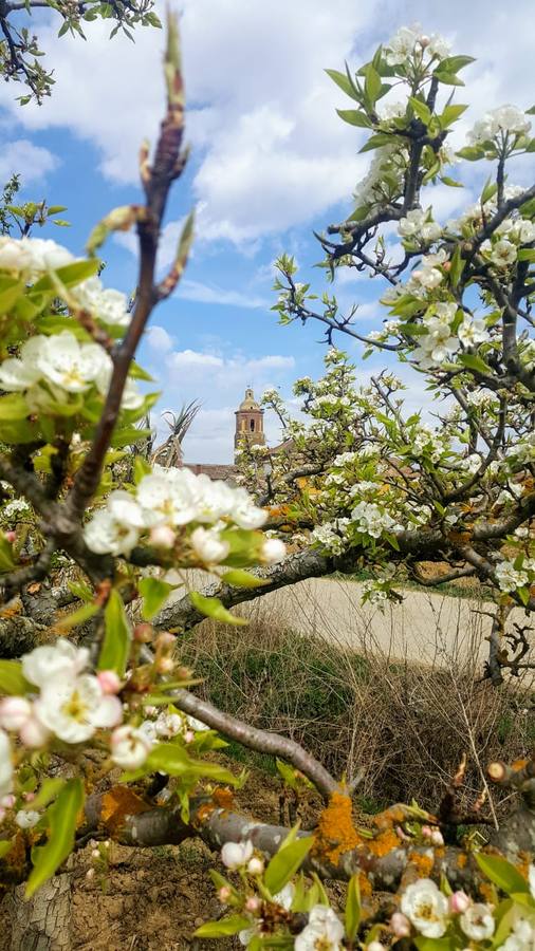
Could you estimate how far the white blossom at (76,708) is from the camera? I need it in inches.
Close to 10.7 in.

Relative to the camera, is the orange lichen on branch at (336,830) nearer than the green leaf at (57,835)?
Nope.

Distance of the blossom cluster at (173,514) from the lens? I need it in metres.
I'd estimate 0.298 m.

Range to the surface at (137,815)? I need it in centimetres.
Somewhere near 50.6 cm.

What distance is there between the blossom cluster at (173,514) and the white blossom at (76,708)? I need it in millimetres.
Best guess: 86 mm.

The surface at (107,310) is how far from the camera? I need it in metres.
Its depth is about 0.304 m.

